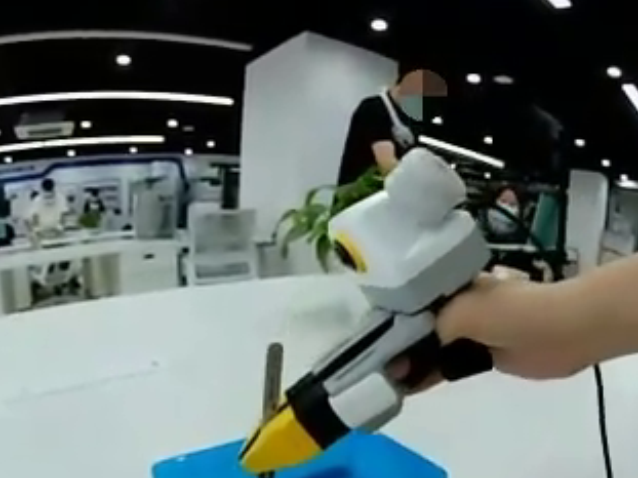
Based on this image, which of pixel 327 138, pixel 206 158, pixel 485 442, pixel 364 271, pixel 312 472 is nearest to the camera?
pixel 364 271

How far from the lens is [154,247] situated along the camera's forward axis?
266.4cm

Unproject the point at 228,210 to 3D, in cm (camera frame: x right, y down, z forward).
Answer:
(-60.7, -21.1, 292.3)

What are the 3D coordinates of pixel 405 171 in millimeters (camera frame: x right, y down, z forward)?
(44, -36, 220)

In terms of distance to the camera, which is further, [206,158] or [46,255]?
[206,158]

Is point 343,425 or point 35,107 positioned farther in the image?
point 35,107

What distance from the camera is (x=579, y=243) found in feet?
15.766

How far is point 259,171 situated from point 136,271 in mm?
1458

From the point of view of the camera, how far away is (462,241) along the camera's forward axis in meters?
0.217

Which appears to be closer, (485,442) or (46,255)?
(485,442)

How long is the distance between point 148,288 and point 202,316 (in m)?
1.954

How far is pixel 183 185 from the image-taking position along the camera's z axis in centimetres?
517.6

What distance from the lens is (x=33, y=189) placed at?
435.9 centimetres

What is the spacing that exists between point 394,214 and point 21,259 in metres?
2.873

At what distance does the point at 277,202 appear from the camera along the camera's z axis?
337.9 cm

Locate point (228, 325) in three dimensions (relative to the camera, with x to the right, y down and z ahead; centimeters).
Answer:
(-17.0, 15.8, 78.8)

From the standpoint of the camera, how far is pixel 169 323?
79.8 centimetres

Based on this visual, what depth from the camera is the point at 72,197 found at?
15.001 feet

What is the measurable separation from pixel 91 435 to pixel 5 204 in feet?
16.908

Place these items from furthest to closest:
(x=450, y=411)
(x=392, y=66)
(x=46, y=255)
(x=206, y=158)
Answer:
1. (x=206, y=158)
2. (x=392, y=66)
3. (x=46, y=255)
4. (x=450, y=411)

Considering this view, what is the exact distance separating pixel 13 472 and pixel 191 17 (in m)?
3.728

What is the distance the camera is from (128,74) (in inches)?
168.28

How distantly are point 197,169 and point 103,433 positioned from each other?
515.0 centimetres
